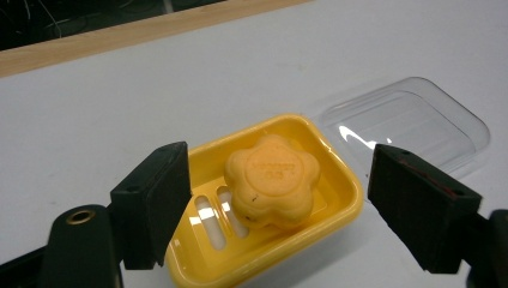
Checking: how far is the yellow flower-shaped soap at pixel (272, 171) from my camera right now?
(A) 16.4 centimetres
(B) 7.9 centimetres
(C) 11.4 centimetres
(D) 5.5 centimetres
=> A
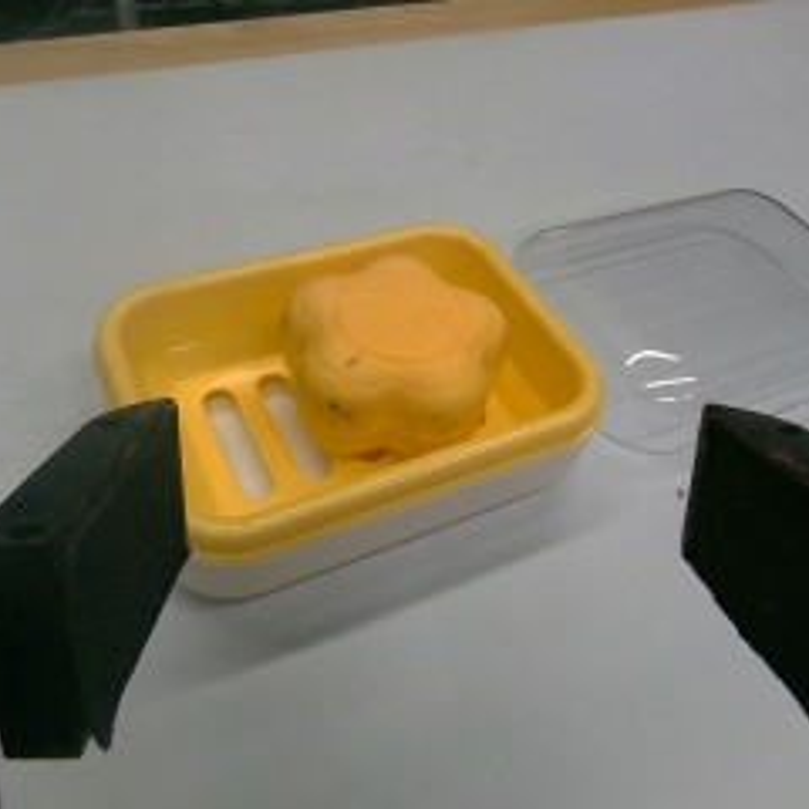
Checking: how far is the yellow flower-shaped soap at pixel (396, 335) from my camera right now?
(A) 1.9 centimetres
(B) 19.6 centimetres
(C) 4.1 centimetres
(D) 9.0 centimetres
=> B
